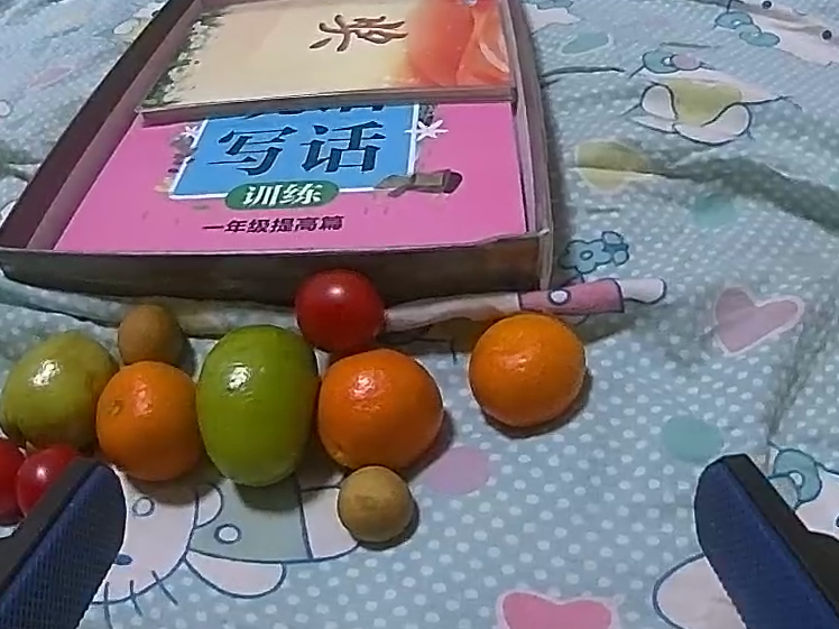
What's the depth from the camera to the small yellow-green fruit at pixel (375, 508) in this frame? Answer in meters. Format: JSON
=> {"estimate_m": 0.195}
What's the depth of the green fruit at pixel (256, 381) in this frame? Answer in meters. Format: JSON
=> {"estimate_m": 0.208}
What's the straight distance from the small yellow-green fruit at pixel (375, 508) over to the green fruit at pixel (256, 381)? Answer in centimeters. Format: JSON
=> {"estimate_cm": 5.3}
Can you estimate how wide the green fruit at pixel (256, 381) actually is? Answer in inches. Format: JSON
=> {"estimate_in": 1.5}
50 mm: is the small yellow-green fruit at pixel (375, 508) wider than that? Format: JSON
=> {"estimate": false}
